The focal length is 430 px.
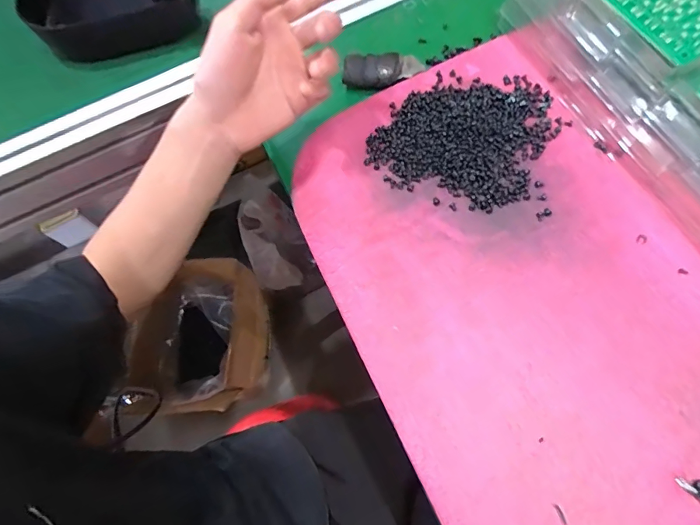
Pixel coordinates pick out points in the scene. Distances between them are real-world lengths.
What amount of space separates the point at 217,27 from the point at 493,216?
236 mm

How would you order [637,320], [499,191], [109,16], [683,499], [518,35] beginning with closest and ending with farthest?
1. [683,499]
2. [637,320]
3. [499,191]
4. [518,35]
5. [109,16]

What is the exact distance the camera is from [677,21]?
31.3 cm

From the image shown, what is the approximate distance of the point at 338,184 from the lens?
1.186 feet

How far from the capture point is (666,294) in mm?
299

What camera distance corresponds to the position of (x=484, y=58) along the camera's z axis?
39.3 centimetres

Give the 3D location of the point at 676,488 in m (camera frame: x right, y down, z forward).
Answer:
(0.194, 0.134, 0.258)

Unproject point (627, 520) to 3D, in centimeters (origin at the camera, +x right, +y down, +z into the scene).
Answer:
(16.3, 15.2, 25.5)

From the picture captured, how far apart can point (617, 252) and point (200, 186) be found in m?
0.321

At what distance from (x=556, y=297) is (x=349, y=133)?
21.3 centimetres

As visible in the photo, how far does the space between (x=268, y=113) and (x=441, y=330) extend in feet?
0.687

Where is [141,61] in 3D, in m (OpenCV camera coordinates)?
(-0.223, -0.215, 0.464)

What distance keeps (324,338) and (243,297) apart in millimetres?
256

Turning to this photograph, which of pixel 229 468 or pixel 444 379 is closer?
pixel 444 379

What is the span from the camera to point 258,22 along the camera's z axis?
0.298 meters

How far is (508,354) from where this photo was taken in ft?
0.976

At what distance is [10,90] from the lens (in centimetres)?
104.1

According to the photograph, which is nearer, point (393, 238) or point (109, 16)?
point (393, 238)

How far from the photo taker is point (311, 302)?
1157mm

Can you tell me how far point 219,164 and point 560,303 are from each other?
0.275 meters

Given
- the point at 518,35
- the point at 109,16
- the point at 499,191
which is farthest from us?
the point at 109,16

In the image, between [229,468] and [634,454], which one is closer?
[634,454]

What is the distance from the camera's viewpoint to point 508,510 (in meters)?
0.263
